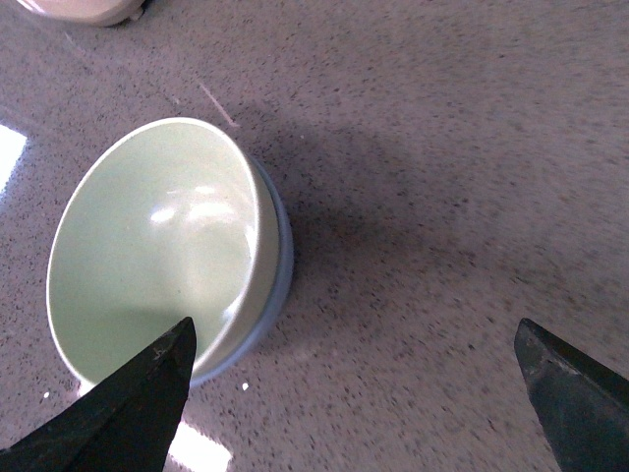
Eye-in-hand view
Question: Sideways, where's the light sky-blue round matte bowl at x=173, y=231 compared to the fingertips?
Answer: 10.1 centimetres left, approximately.

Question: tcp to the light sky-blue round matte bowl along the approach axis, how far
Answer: About 14.8 centimetres along the axis.

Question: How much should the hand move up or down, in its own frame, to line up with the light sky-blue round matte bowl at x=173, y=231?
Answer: You'd move 5.3 centimetres down.

